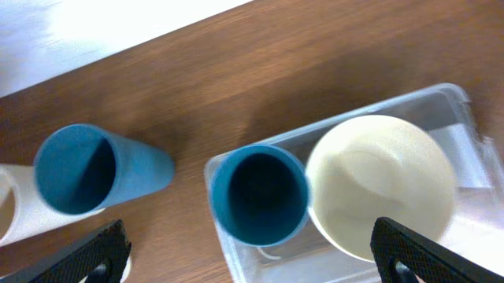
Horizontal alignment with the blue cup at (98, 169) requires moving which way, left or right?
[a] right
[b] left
[b]
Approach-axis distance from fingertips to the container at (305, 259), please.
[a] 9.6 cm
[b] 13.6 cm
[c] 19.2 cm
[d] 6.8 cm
[c]
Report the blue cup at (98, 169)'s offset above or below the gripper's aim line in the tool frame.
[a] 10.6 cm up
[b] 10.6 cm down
[b]
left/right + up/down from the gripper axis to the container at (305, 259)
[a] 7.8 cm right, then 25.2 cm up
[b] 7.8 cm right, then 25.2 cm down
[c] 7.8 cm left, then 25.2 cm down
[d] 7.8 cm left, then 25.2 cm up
[b]
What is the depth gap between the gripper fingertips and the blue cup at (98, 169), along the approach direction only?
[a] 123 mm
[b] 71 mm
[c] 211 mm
[c]
